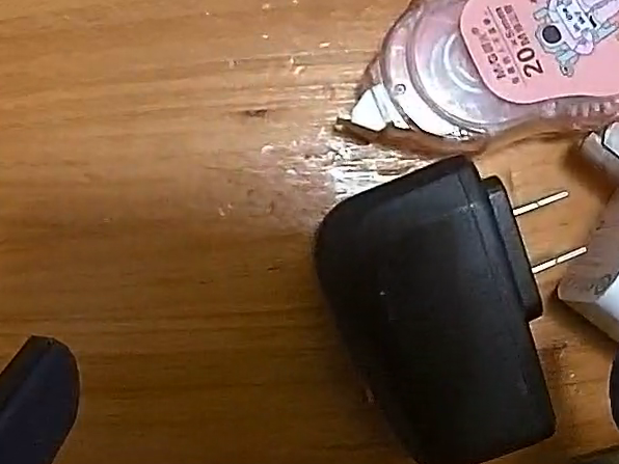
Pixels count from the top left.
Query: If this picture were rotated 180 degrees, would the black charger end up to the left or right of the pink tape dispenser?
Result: right
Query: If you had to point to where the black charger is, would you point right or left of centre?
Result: right
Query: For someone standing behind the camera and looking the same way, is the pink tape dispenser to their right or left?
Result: right
